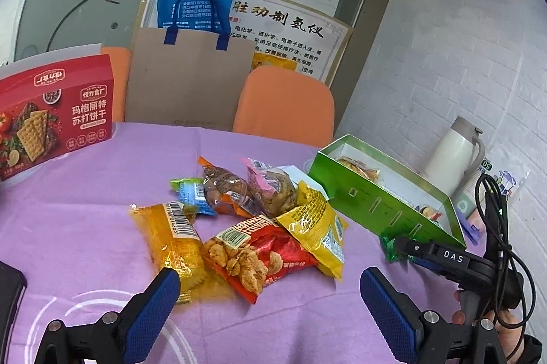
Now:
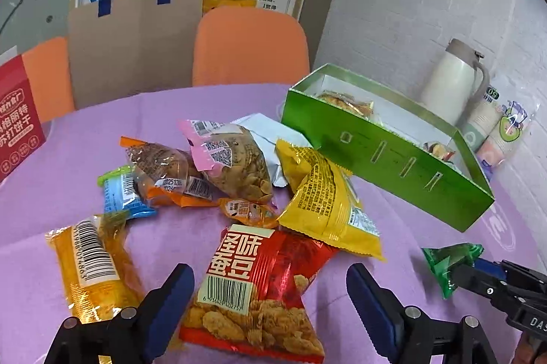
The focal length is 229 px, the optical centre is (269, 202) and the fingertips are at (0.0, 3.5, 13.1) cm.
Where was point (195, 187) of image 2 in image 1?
[247, 204]
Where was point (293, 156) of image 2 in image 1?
[306, 193]
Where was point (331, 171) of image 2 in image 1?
[325, 207]
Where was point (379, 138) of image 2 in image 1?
[377, 195]
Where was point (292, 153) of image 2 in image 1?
[306, 191]
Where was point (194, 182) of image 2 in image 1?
[247, 200]
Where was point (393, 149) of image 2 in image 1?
[386, 204]
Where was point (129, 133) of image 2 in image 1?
[200, 156]
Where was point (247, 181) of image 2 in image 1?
[283, 207]
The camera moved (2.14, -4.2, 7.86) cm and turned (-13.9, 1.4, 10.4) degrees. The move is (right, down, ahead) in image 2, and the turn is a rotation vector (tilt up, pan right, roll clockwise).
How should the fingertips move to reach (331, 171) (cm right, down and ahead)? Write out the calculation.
Match in image 1: (325, 207)
Lens distortion: small
With the camera's turn undone = (325, 207) rotated by (13.9, -1.4, -10.4) degrees = (316, 141)
Parallax in y = 141 - 171 = -30 px
Pixels from centre = 141 - 202 = -61 px
Depth = (focal length * move down - pixels from centre * move ahead) / parallax = (229 * (-4.2) - (-61) * 7.86) / (-30) = (-961.8 - (-479.46)) / (-30) = -482.34 / (-30) = 16.1 cm
Right of the camera ~ 4.5 cm
Down from the camera ~ -2.3 cm
From the fingertips = (right, down, depth) - fingertips = (4.5, -2.3, 16.1) - (0.0, 3.5, 13.1) = (4.5, -5.8, 3.0) cm
Between the fingers? no
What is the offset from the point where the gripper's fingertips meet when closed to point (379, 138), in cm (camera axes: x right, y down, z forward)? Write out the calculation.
Match in image 1: (377, 195)
Lens distortion: too large to triangulate
Depth by eye ~ 20.3 cm
Right of the camera ~ 10.9 cm
Down from the camera ~ -6.4 cm
From the fingertips = (right, down, depth) - fingertips = (10.9, -6.4, 20.3) - (0.0, 3.5, 13.1) = (10.9, -9.9, 7.2) cm
Between the fingers? no
